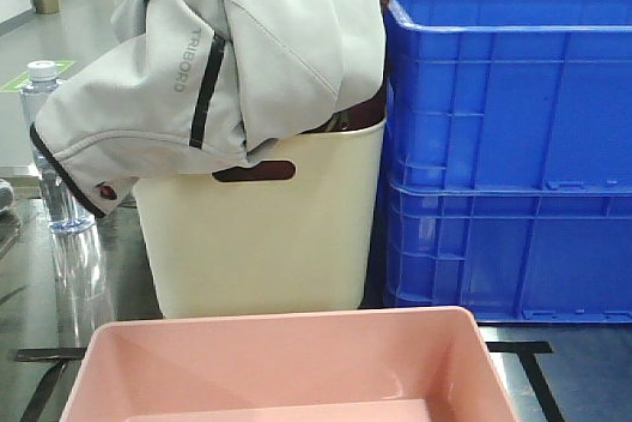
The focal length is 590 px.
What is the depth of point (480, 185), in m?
0.57
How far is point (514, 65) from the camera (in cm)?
52.8
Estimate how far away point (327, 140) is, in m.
0.54
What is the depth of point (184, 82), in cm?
41.6
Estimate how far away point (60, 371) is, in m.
0.59
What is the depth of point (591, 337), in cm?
63.2
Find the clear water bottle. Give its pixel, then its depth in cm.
(74, 243), 81.0 cm
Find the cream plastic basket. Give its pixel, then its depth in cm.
(305, 241), 58.6 cm
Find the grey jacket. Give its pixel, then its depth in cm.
(241, 29), 41.0 cm
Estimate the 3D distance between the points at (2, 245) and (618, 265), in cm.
76.5
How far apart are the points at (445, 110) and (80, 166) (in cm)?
31.5
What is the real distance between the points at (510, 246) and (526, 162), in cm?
9.5
